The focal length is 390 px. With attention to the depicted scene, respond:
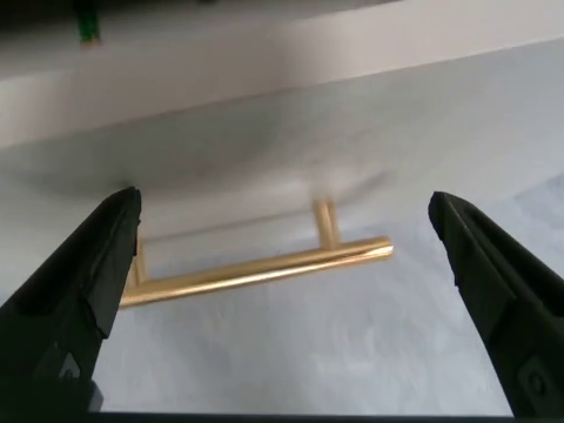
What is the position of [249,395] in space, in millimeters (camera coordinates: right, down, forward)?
(-51, 290, 601)

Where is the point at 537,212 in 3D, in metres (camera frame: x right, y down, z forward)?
(0.426, 0.001, 0.661)

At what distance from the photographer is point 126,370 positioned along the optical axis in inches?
24.38

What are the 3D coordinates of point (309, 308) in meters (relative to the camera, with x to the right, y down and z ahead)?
(0.045, 0.159, 0.632)

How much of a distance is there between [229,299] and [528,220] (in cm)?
51.4

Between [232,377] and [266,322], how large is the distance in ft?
0.333

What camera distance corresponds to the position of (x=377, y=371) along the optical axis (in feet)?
1.995

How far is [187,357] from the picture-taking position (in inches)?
24.43

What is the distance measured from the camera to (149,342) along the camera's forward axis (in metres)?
0.630

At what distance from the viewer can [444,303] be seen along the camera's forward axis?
0.624m

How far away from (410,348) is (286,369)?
19.8 centimetres

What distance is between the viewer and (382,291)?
63.4cm

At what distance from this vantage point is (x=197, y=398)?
603mm

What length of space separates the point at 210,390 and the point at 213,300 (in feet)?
0.465

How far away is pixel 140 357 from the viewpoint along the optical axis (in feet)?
2.047

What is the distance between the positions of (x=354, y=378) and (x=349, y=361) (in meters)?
0.027

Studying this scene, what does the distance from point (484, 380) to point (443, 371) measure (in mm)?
61

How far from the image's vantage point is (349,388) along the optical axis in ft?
1.985
